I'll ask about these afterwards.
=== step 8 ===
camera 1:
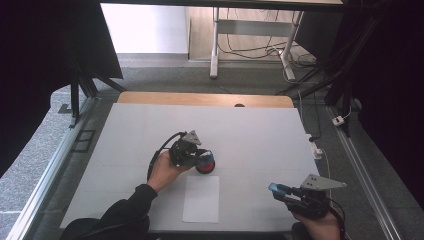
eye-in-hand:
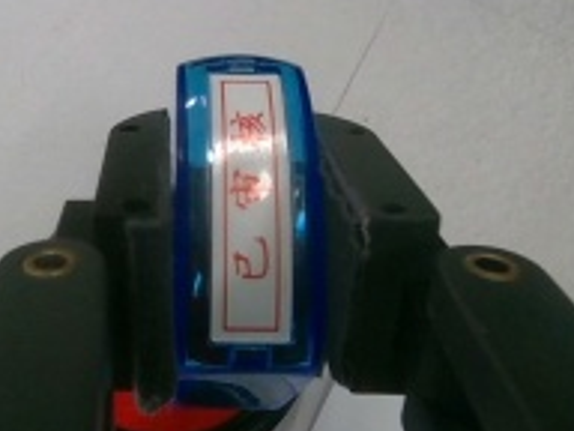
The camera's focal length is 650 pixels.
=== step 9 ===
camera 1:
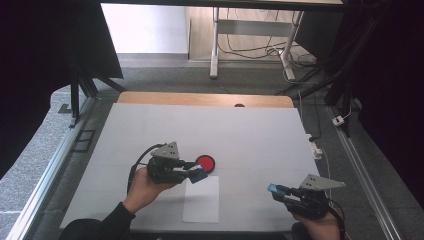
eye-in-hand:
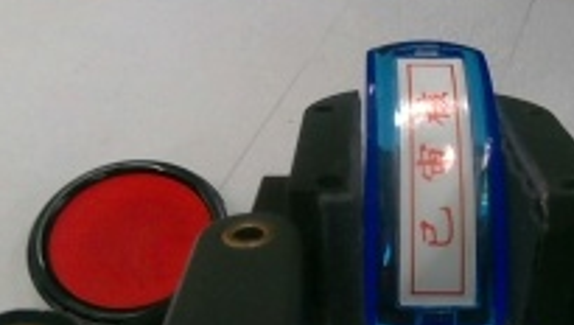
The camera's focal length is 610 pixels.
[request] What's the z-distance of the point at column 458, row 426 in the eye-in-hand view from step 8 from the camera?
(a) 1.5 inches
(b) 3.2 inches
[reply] b
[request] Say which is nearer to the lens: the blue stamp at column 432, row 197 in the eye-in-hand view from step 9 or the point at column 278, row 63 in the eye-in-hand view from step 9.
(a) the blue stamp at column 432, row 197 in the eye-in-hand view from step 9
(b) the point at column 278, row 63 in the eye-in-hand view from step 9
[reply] a
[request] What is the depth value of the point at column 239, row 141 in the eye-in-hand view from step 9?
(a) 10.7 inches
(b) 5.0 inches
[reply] a
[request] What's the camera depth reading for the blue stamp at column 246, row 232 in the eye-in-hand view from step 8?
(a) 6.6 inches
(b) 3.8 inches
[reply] b
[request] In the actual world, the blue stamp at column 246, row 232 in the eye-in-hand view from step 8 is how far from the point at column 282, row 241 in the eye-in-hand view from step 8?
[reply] 0.2 inches
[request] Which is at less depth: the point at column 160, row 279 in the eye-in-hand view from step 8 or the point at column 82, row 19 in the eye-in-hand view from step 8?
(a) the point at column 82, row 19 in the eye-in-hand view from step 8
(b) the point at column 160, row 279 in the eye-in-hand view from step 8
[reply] b
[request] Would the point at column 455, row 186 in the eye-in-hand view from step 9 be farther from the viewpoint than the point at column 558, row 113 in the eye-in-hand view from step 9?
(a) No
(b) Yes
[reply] a
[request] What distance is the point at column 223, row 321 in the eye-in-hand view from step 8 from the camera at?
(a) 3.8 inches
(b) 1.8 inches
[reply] a
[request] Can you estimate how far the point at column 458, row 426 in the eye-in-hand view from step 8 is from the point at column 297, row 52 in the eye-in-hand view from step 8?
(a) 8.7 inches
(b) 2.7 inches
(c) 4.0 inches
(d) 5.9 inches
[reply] d
